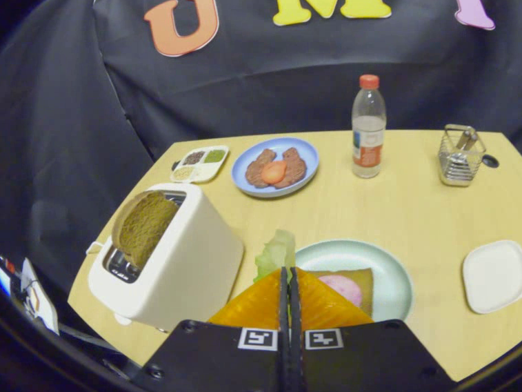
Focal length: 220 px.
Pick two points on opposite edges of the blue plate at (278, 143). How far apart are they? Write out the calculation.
True size ≈ 20.6 cm
Edge pixels: (232, 178), (318, 157)
Size in pixels = √((318 - 232)² + (178 - 157)²) = 89 px
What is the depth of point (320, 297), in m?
0.10
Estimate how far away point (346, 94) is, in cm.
65.4
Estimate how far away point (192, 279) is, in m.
0.21
